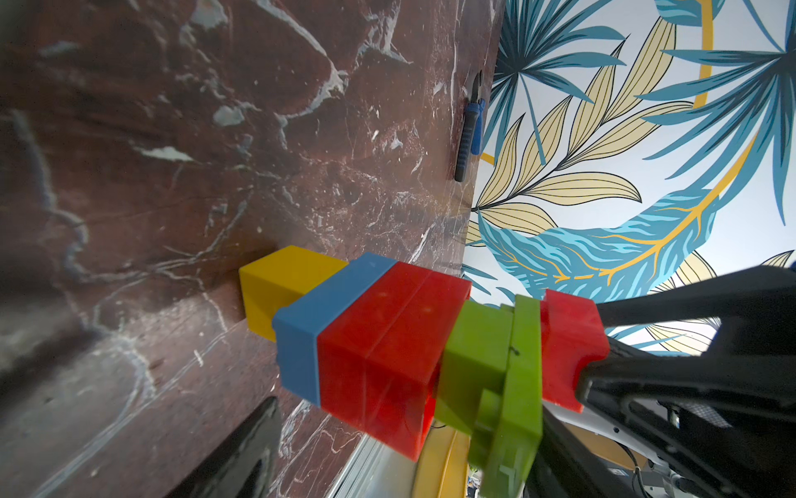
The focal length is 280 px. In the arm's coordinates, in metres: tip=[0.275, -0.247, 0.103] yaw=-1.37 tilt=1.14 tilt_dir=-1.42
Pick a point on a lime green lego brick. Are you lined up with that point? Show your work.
Lime green lego brick: pixel (476, 348)
Spot straight below the gripper: (397, 406)
Error right in the image ~ 0.017 m
Error up in the image ~ 0.019 m
Image right, in the arm's axes = (cos(yaw), sin(yaw)) = (cos(-1.37), sin(-1.37)) = (0.199, -0.980)
Image up, in the arm's axes = (-sin(yaw), cos(yaw)) = (0.980, 0.199)
Move = error right * image right + error up * image up = 0.017 * (0.199, -0.980) + 0.019 * (0.980, 0.199) = (0.022, -0.013) m
New position = tip + move = (0.275, -0.247) + (0.022, -0.013) = (0.297, -0.260) m
Length of the move = sqrt(0.022**2 + (-0.013)**2) = 0.026 m
Lined up (within 0.02 m)? 0.026 >= 0.02, so no
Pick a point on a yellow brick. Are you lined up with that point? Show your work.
Yellow brick: pixel (283, 275)
Spot straight below the gripper: (397, 406)
Error right in the image ~ 0.020 m, after correcting for the viewing angle (in raw pixels, the point is left of the landing spot)
Error up in the image ~ 0.019 m
Image right, in the arm's axes = (cos(yaw), sin(yaw)) = (cos(-1.37), sin(-1.37)) = (0.199, -0.980)
Image up, in the arm's axes = (-sin(yaw), cos(yaw)) = (0.980, 0.199)
Move = error right * image right + error up * image up = 0.020 * (0.199, -0.980) + 0.019 * (0.980, 0.199) = (0.023, -0.016) m
New position = tip + move = (0.275, -0.247) + (0.023, -0.016) = (0.298, -0.263) m
Length of the move = sqrt(0.023**2 + (-0.016)**2) = 0.028 m
Lined up (within 0.02 m)? 0.028 >= 0.02, so no
